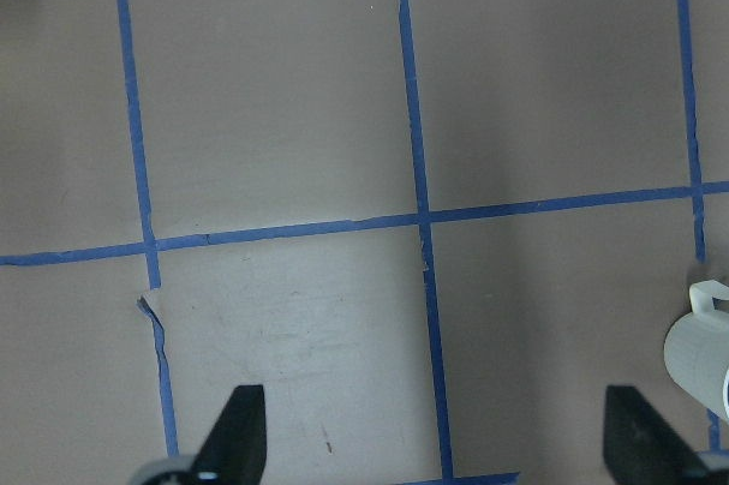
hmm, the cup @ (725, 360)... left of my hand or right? right
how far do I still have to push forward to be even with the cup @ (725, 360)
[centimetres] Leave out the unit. 23.8
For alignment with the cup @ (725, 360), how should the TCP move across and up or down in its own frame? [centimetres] right: 23.2; down: 8.8
